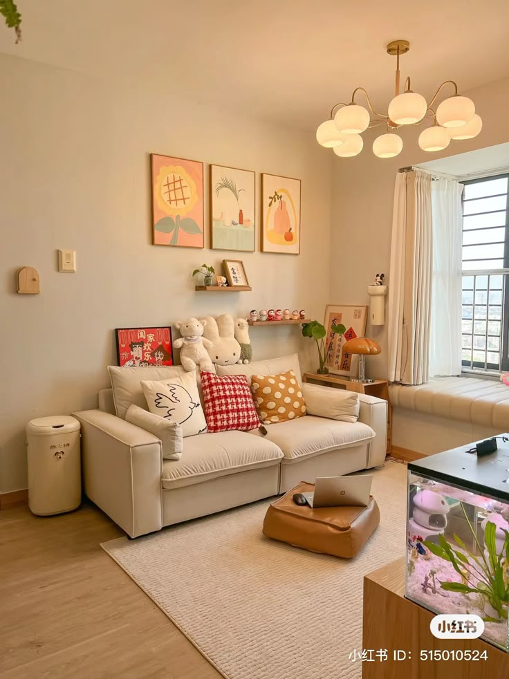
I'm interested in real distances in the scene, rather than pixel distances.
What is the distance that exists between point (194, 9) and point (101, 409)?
2.37m

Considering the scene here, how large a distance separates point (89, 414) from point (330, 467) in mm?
1627

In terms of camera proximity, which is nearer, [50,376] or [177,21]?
[177,21]

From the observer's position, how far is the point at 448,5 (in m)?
2.43

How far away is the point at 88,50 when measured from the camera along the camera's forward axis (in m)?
2.91

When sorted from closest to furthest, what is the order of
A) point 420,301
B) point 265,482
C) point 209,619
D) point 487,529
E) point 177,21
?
point 487,529, point 209,619, point 177,21, point 265,482, point 420,301

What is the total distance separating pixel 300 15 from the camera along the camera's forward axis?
2.53m

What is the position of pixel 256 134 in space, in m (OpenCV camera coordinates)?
(0.01, -1.67, 4.09)

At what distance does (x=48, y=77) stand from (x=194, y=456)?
248cm

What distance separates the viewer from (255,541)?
268 cm

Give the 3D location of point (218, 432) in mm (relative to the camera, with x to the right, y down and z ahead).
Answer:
(-234, 610, 3293)

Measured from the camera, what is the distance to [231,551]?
2574 mm

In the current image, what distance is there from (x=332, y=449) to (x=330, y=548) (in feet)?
3.02

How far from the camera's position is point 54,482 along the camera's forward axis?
9.73 feet

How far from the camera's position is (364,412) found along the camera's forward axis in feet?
12.1

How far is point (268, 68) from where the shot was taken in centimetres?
315

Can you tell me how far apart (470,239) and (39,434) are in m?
3.67

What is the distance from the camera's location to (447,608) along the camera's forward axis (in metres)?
1.21

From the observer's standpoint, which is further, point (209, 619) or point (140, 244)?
point (140, 244)

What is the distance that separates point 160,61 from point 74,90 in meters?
0.60

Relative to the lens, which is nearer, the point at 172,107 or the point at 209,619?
the point at 209,619

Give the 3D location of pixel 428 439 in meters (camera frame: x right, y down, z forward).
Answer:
(1.35, 0.77, 3.89)

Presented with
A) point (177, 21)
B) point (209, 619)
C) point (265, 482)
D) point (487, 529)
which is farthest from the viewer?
point (265, 482)
